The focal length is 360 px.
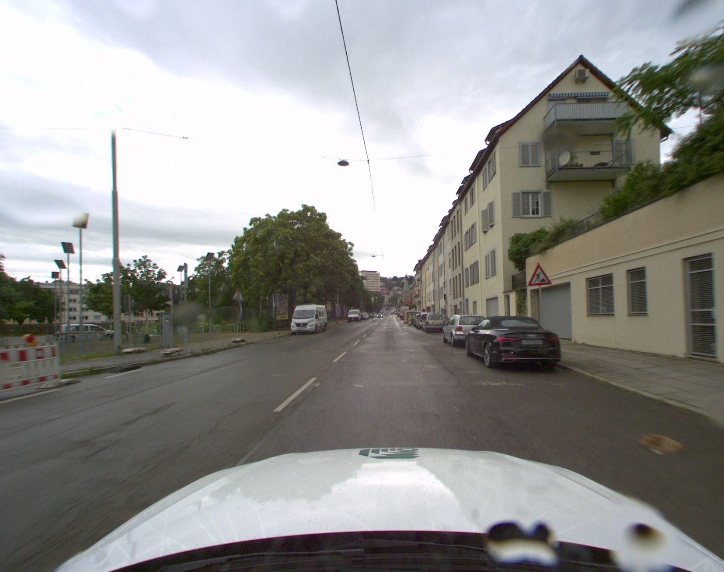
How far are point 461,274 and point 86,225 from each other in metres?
29.5

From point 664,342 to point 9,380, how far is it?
1610 centimetres

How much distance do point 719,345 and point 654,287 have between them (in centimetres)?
242

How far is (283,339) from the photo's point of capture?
22242 mm

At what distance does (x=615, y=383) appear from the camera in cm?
694

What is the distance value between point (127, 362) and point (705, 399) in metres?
15.4

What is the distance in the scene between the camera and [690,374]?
699 centimetres

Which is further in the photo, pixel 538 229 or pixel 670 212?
pixel 538 229

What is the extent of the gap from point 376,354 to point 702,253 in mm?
9529

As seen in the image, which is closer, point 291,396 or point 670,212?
point 291,396

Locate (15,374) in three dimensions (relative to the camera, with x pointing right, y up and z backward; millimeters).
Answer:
(-7845, -2012, -8608)

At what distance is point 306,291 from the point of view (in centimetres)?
3498

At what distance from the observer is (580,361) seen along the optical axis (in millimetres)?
9205

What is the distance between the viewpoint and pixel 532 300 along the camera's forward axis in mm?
18500

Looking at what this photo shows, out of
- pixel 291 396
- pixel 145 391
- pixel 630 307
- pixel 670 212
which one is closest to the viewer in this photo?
pixel 291 396

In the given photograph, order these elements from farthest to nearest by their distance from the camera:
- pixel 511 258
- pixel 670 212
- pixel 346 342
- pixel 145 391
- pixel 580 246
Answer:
pixel 511 258, pixel 346 342, pixel 580 246, pixel 670 212, pixel 145 391

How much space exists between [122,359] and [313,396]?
1039 centimetres

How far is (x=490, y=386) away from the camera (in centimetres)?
706

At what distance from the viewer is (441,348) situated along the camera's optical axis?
14.4 m

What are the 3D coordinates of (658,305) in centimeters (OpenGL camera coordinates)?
(822, -52, -953)

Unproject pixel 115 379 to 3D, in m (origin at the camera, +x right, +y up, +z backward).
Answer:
(-6.52, -2.49, -9.93)

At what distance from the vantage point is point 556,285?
54.3 feet

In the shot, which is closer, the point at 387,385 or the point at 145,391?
the point at 387,385
